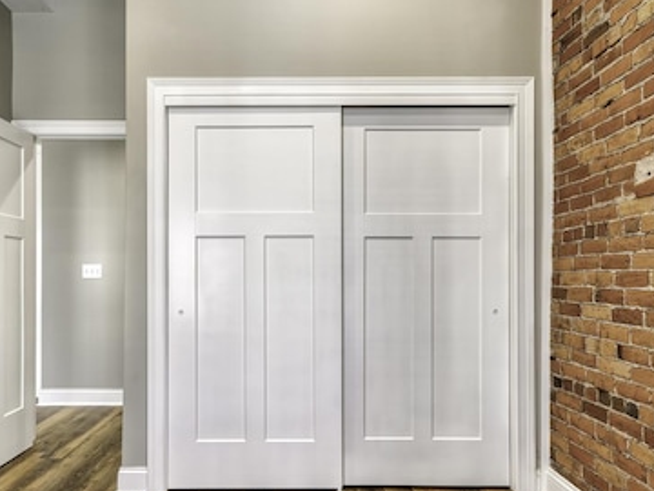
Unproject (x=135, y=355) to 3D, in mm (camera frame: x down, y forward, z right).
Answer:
(521, 2576, -908)

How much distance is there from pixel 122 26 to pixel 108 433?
8.31 feet

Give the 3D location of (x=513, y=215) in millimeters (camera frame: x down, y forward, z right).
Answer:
(-135, 2705, 861)

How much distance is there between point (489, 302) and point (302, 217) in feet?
3.19

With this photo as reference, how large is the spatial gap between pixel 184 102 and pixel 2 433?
6.57 ft

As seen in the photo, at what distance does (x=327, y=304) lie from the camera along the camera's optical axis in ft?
8.66

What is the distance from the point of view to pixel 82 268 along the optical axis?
4.31 meters

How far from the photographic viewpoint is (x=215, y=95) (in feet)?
8.56

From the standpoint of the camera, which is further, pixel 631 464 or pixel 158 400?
pixel 158 400

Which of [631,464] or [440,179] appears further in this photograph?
[440,179]

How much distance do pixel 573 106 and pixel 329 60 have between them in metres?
1.08

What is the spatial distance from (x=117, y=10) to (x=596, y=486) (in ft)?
11.4

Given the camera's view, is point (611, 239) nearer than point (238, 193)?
Yes

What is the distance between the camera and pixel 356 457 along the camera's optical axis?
2651 mm

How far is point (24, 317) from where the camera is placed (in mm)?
3122

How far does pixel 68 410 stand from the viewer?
4.06 meters

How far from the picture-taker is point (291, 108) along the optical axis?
266cm

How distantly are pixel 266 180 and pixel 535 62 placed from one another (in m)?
1.36

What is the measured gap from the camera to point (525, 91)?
2.70 m

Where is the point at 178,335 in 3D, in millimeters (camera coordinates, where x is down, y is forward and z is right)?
(427, 2593, -702)

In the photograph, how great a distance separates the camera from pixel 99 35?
3.33 m
